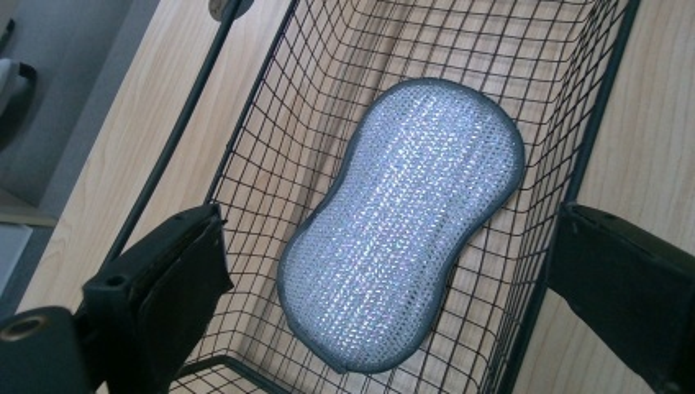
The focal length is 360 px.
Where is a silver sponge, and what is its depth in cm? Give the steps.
Position in the image: (433, 168)
Endpoints: (317, 353), (476, 93)
Size in pixels = sqrt((476 - 317)^2 + (353 - 93)^2) = 305 px
Real size ≈ 17.0 cm
Depth = focal length * real size / size in pixels = 360 * 17.0 / 305 = 20.1 cm
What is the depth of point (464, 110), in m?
0.198
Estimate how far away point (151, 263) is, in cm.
6.3
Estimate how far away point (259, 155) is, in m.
0.263
